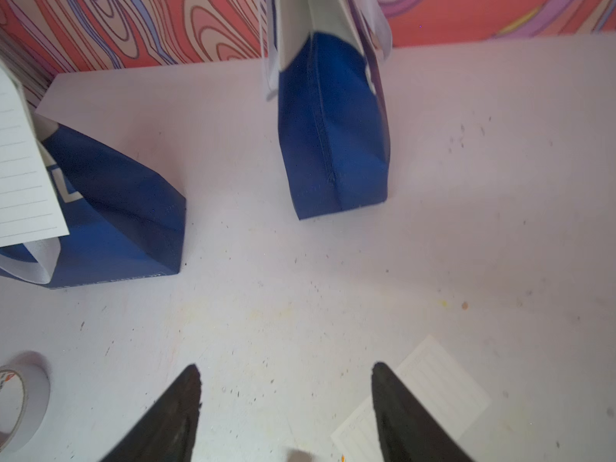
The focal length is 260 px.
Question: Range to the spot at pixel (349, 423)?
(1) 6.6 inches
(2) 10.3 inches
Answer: (2)

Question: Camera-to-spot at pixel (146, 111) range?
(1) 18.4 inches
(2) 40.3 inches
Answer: (1)

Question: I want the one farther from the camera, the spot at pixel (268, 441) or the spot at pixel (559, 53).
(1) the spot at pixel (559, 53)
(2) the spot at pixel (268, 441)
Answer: (1)

